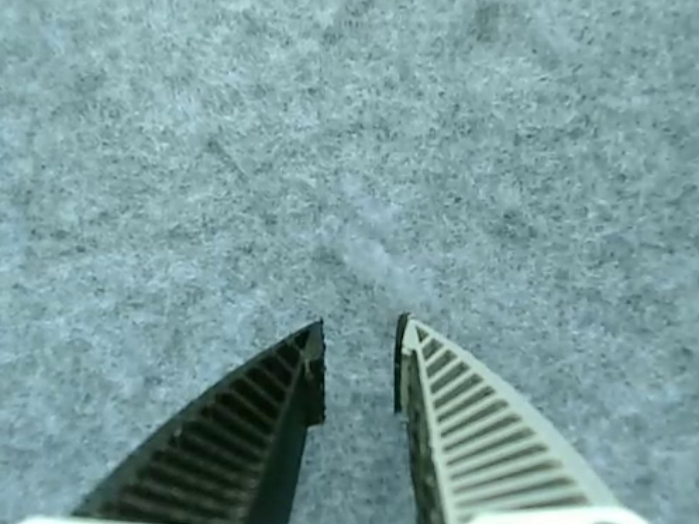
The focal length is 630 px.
Input: Quick one: the surface at (x=147, y=465) nearer the lens than the surface at (x=385, y=399)? Return a boolean.
Output: True
Input: Report the depth value at the surface at (x=485, y=181). Tell me briefly.
Output: Around 5.6 in.
Input: Measure how far the surface at (x=147, y=465) and the surface at (x=485, y=181) are from each other. Tell me briefly.
Output: Looks like 3.5 in.
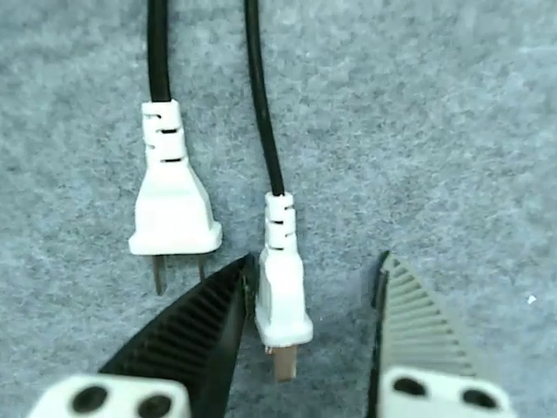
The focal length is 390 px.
Input: Quick one: the surface at (x=408, y=238) nearer the lens than the surface at (x=492, y=18)? Return a boolean.
Output: False
Input: Report the depth value at the surface at (x=252, y=358). Tell me briefly.
Output: Around 5.6 in.
Input: Measure how far the surface at (x=236, y=326) and the surface at (x=30, y=40) are from each other. Tell me briefly.
Output: Looks like 3.6 in.
